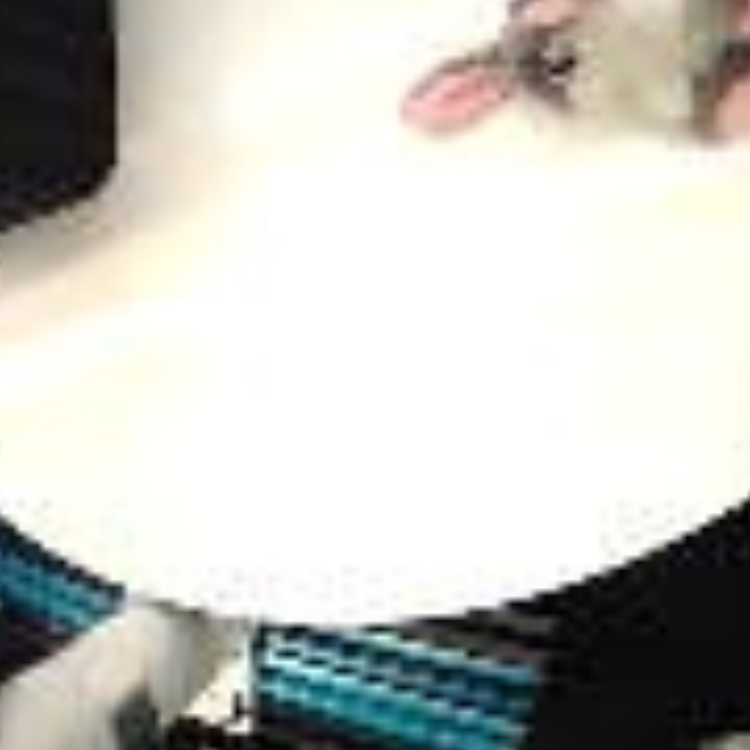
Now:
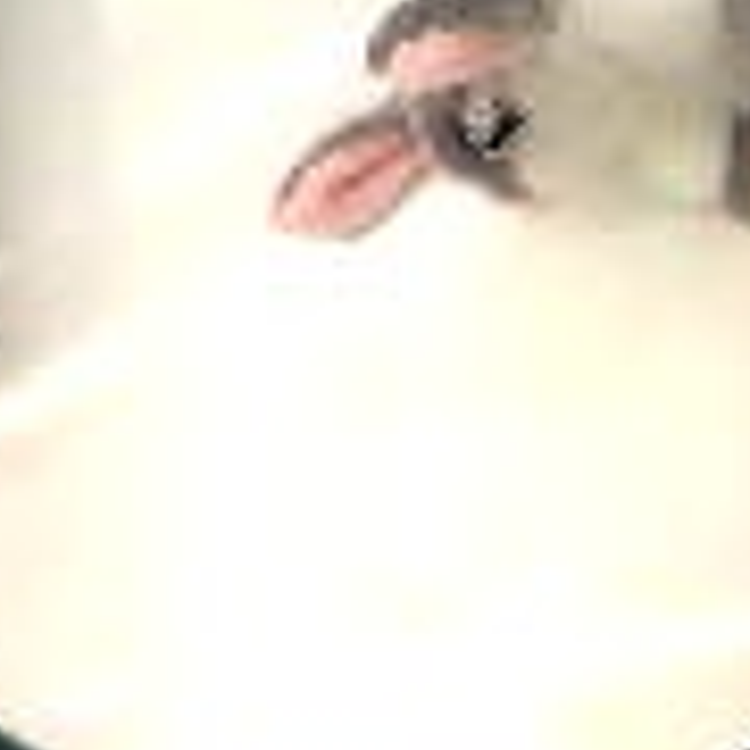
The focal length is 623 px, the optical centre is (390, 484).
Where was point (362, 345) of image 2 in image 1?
[447, 205]
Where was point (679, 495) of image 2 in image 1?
[657, 315]
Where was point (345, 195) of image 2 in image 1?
[452, 103]
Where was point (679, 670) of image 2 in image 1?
[657, 448]
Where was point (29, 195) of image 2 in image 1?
[186, 87]
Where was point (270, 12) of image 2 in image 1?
out of view
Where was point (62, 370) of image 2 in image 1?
[197, 220]
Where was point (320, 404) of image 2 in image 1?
[411, 245]
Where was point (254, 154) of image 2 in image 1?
[381, 73]
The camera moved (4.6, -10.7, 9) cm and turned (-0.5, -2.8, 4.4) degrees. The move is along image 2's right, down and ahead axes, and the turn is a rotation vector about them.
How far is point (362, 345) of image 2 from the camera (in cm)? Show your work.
Same point in image 1: (447, 205)
Lens distortion: too large to triangulate
Estimated depth ≈ 23.5 cm
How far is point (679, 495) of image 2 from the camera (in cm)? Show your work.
Same point in image 1: (657, 315)
Lens distortion: too large to triangulate
Estimated depth ≈ 21.0 cm
